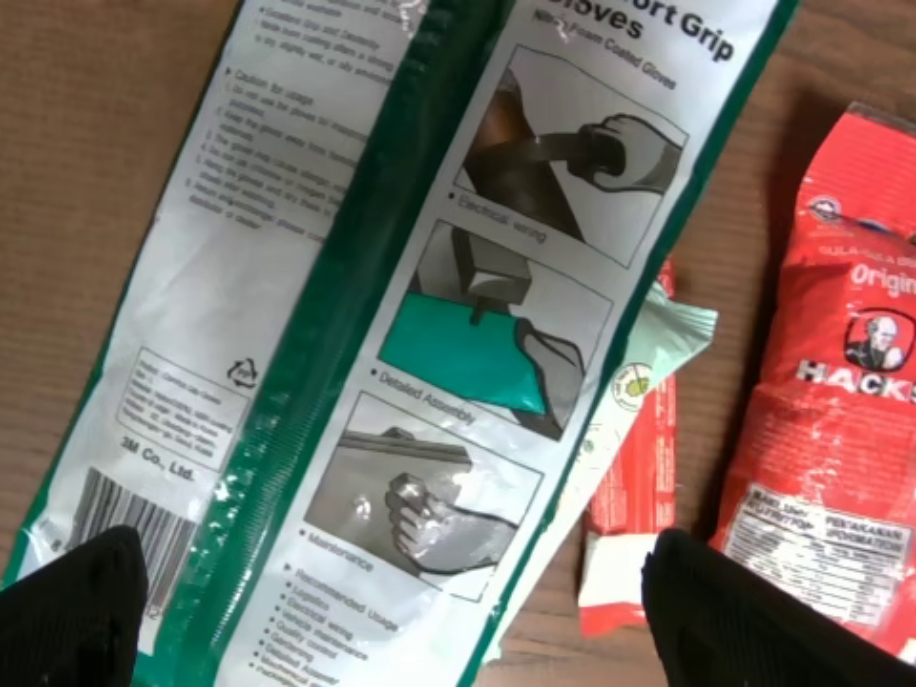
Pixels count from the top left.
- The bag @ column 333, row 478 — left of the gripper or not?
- yes
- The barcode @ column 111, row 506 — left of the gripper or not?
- yes
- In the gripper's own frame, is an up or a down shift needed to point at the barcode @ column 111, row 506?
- down
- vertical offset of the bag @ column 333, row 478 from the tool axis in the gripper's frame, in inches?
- down 1.0 in
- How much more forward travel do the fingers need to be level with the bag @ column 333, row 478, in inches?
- around 2.1 in
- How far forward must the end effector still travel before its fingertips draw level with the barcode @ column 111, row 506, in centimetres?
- around 6.0 cm
